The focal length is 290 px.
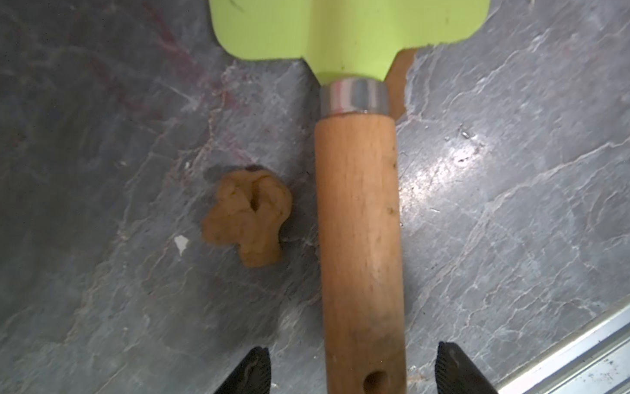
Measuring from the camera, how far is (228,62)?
0.086 m

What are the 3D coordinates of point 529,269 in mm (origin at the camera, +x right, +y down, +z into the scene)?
(84, 27, 103)

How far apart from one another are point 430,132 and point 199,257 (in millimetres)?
84

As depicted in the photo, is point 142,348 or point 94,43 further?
point 142,348

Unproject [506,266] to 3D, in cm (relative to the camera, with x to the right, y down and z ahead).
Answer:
(7.4, 2.5, 10.3)

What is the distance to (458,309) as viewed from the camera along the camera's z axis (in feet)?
0.350

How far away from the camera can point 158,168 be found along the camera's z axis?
0.093 m

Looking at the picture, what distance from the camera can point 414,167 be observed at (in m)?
0.094

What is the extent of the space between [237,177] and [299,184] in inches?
0.73

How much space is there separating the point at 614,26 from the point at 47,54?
16.9 cm

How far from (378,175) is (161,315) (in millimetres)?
85

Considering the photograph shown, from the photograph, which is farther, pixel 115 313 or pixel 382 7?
pixel 115 313

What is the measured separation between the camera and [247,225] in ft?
0.286

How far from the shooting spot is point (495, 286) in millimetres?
105

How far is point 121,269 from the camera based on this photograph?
100 mm

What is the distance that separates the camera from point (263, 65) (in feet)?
0.283
